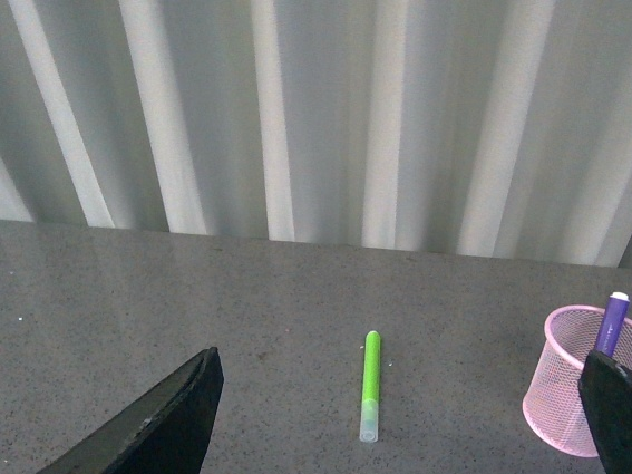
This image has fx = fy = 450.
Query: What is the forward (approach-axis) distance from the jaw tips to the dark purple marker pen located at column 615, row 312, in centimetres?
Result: ~22.7cm.
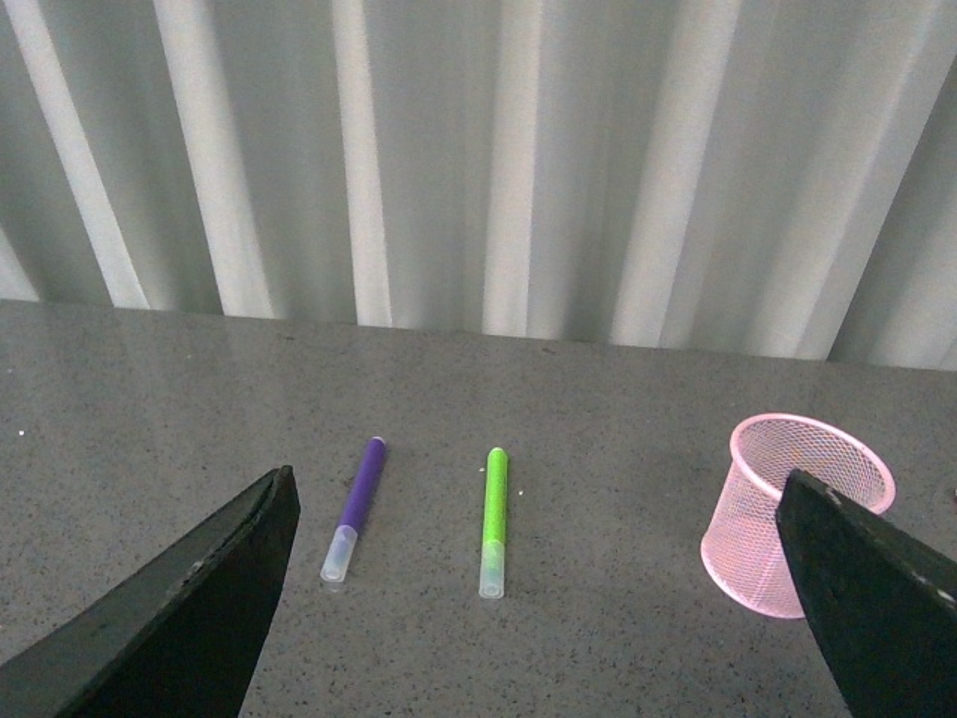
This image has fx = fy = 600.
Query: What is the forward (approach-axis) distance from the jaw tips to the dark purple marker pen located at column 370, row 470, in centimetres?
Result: ~28.2cm.
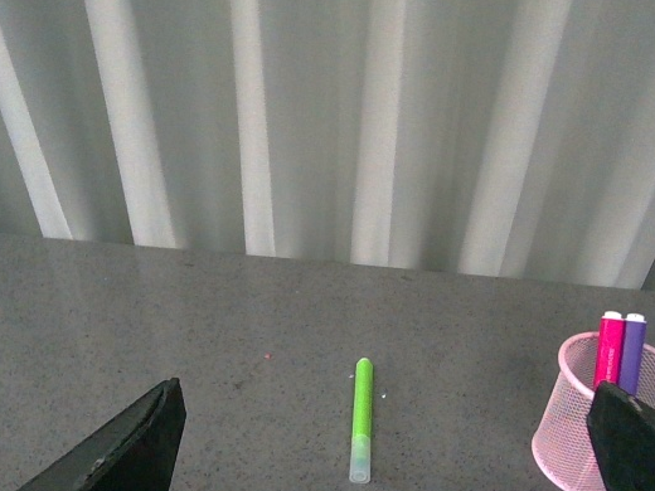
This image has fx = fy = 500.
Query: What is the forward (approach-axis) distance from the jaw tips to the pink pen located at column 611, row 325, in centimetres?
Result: ~21.4cm.
